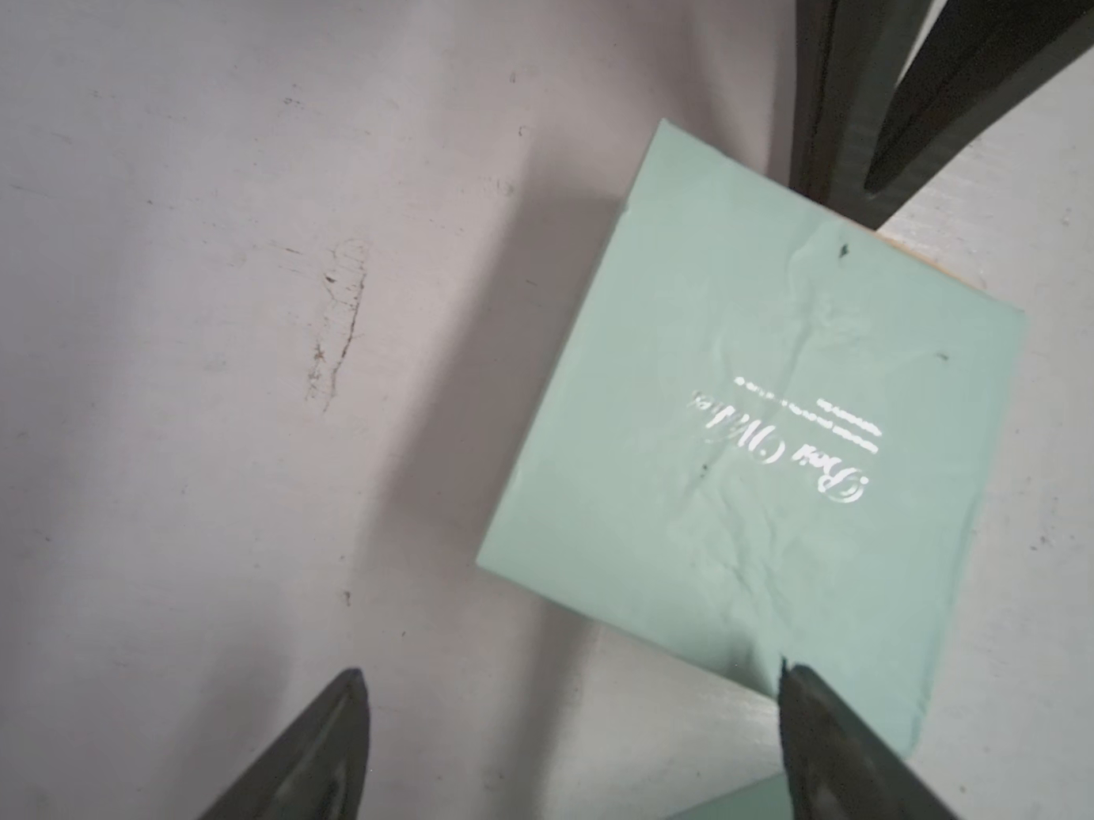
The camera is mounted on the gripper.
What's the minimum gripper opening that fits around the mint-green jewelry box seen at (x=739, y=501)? 3.5 inches.
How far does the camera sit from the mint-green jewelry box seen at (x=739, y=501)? 4.0 inches.
